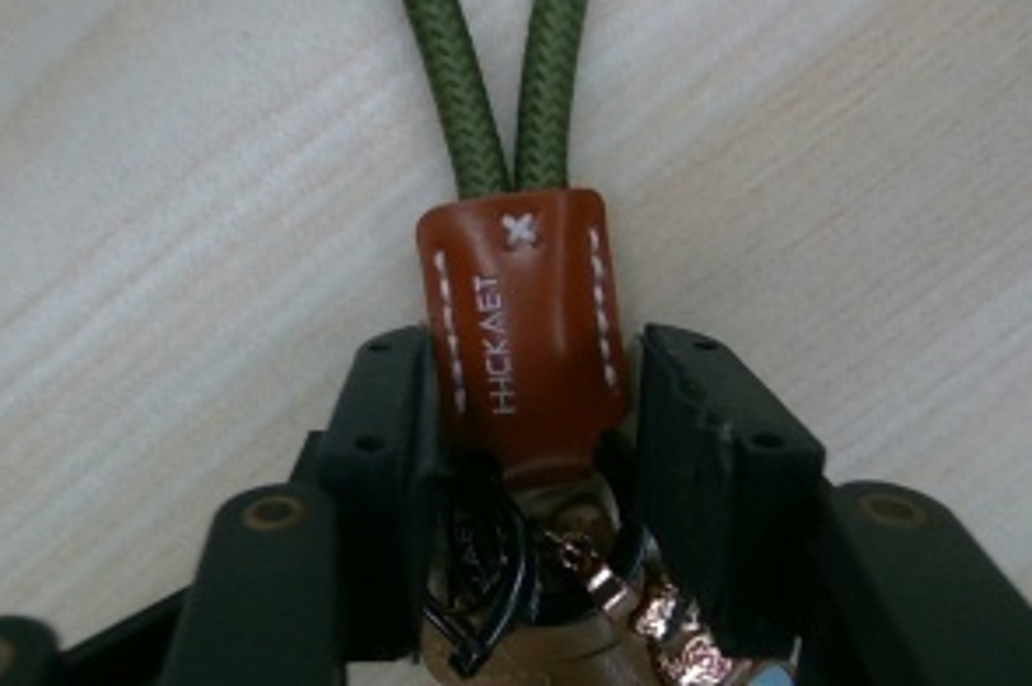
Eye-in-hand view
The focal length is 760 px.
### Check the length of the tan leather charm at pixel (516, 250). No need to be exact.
Somewhere around 4 cm.

